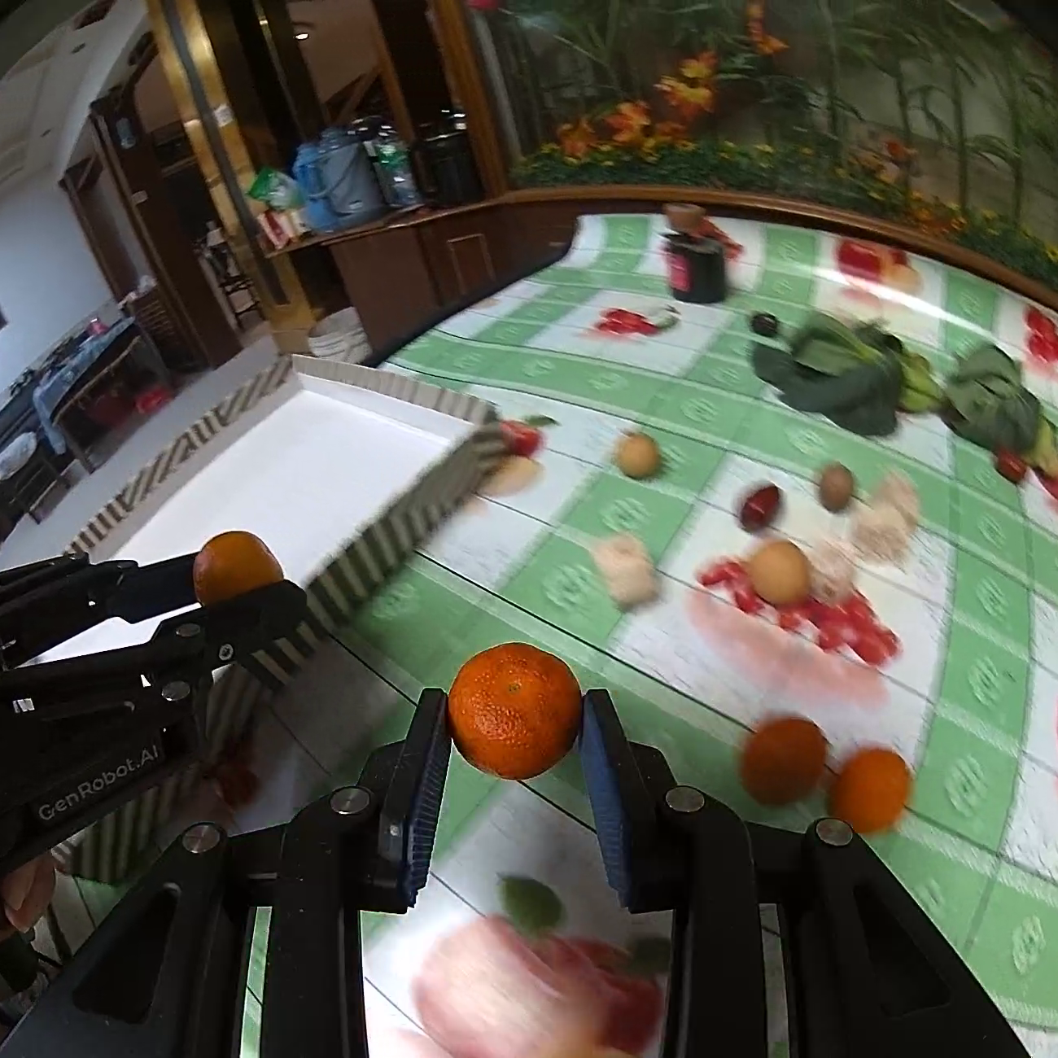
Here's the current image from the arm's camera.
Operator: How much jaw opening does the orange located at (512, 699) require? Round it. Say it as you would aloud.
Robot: Three centimetres.
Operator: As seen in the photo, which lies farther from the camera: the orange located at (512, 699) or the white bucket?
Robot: The white bucket.
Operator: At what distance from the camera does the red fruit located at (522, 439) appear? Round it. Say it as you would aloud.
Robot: Twenty-nine centimetres.
